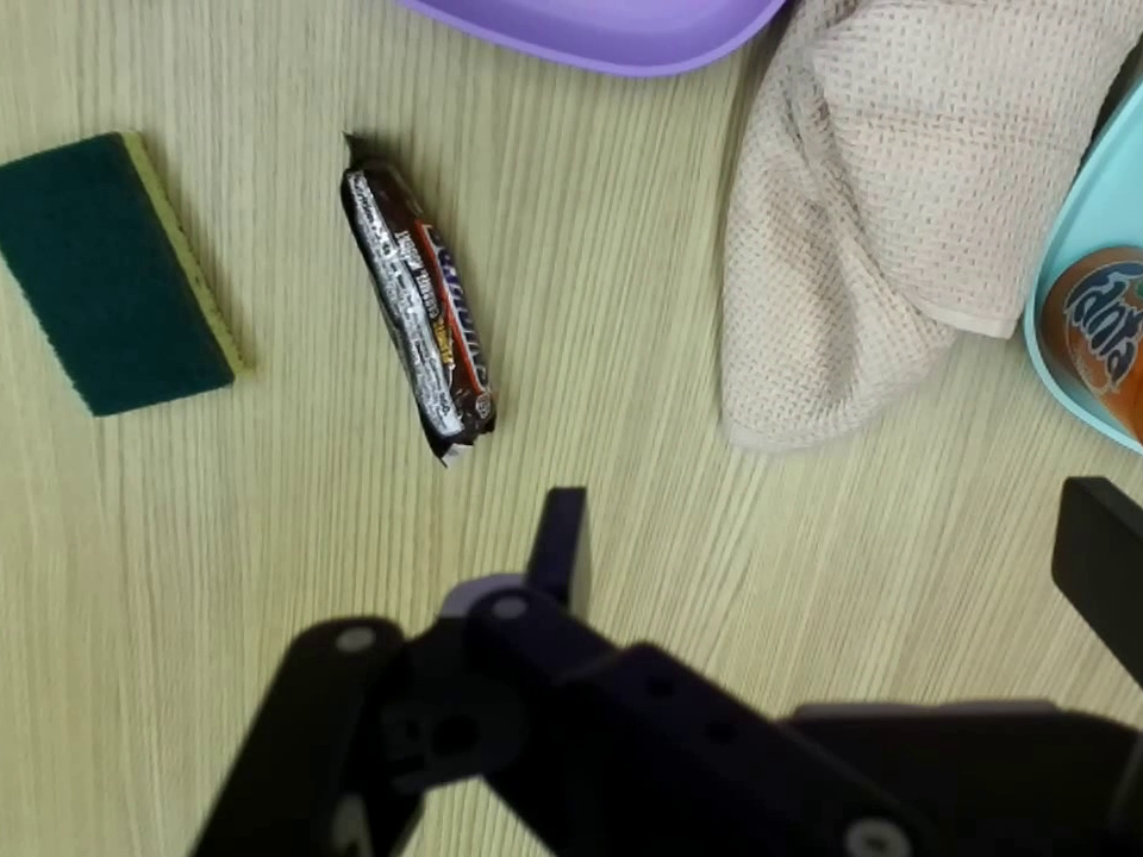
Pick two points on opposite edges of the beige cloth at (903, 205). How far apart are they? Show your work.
Real span: about 11.7 cm
Endpoints: (745, 137), (1038, 263)
Span in the image = sqrt((1038 - 745)^2 + (263 - 137)^2) = 319 px
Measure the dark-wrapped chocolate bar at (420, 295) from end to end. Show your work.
Real span: about 13.0 cm
Endpoints: (364, 140), (474, 442)
Span in the image = sqrt((474 - 364)^2 + (442 - 140)^2) = 321 px
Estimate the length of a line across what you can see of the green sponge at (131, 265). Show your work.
Real span: about 7.3 cm
Endpoints: (33, 311), (185, 240)
Span in the image = sqrt((185 - 33)^2 + (311 - 240)^2) = 168 px
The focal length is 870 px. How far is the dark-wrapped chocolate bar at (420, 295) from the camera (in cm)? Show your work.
Distance from the camera = focal length * real span / span in the image = 870 * 13.0 / 321 = 35.2 cm
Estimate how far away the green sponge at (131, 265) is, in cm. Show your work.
Distance from the camera = focal length * real span / span in the image = 870 * 7.3 / 168 = 37.8 cm
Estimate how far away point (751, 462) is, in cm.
40.5
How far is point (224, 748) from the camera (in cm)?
48.3
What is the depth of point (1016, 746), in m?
0.09
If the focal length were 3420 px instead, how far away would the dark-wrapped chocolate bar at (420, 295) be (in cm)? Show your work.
Distance from the camera = focal length * real span / span in the image = 3420 * 13.0 / 321 = 138.5 cm
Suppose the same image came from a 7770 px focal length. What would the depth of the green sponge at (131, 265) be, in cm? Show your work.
Distance from the camera = focal length * real span / span in the image = 7770 * 7.3 / 168 = 337.6 cm
